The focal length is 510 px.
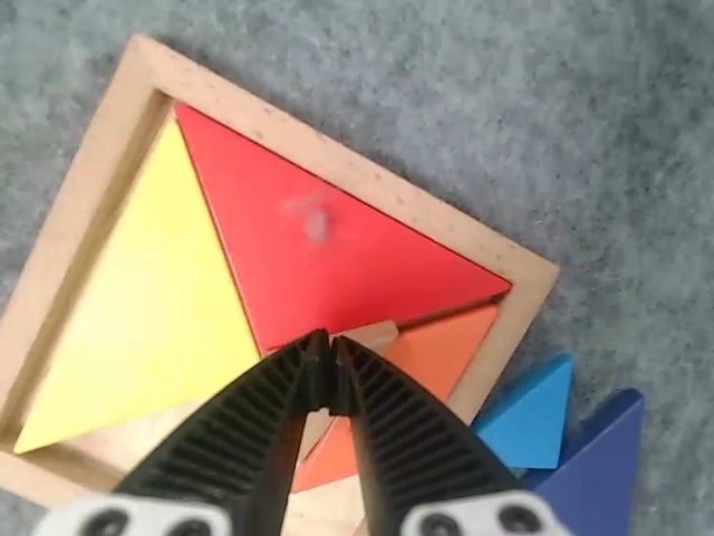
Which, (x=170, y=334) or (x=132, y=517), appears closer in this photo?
(x=132, y=517)

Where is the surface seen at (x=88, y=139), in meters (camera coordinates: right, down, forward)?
(-0.064, -0.030, 0.125)

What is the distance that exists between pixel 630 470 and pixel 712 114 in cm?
10.1

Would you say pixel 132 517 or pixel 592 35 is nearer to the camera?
pixel 132 517

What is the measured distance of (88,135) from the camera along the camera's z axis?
125 millimetres

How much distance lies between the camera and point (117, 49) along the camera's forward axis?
0.127m

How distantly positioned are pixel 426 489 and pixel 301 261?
0.213 feet

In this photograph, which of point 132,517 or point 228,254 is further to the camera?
point 228,254

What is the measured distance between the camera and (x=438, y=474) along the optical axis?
84 millimetres

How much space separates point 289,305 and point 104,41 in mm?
80

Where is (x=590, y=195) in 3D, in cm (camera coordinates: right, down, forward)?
(6.5, -1.8, 13.9)

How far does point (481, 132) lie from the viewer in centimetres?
13.4

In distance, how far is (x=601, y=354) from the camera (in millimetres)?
147

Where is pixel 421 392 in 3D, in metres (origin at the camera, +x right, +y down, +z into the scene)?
(0.014, 0.026, 0.102)

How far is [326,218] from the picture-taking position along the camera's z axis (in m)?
0.127

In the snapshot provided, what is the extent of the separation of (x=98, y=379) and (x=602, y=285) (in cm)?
13.9

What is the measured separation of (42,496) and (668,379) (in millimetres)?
178

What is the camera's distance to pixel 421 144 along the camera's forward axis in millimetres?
134

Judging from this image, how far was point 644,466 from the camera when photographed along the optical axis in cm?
15.4

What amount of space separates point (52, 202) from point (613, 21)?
153 mm

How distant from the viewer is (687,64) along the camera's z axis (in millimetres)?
134
